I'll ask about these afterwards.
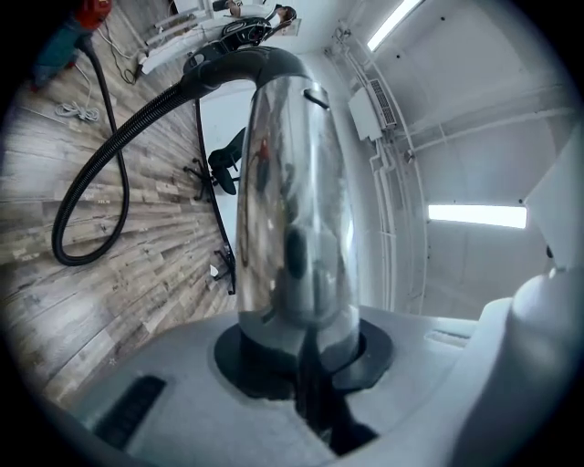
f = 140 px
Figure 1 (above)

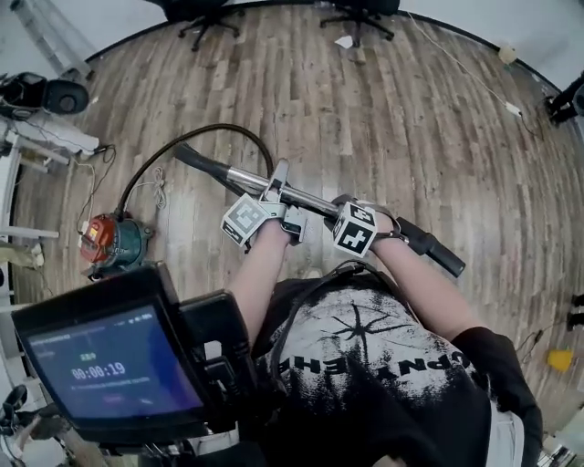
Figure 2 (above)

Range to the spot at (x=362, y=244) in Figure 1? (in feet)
8.8 ft
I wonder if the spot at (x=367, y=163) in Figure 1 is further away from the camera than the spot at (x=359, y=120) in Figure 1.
Yes
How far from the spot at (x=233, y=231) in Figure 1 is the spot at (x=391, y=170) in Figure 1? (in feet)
9.5 ft
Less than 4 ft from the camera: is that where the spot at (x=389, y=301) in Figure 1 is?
No
